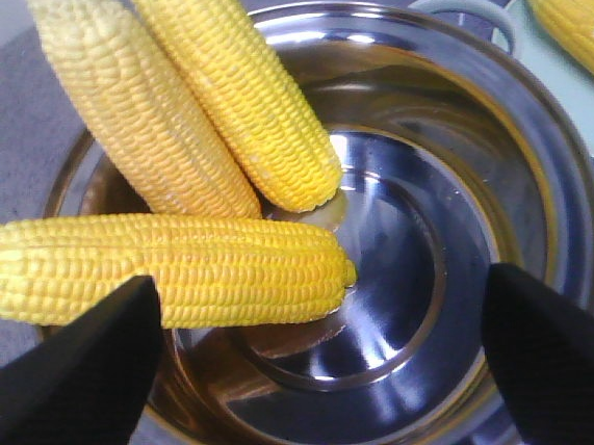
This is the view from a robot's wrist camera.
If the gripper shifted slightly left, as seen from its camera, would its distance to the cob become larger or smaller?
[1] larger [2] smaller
2
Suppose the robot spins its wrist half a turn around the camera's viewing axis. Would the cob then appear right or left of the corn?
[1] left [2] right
1
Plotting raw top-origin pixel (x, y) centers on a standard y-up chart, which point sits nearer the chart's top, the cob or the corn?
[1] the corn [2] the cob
2
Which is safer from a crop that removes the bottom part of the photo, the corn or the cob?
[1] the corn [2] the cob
1
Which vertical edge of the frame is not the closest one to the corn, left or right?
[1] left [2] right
2
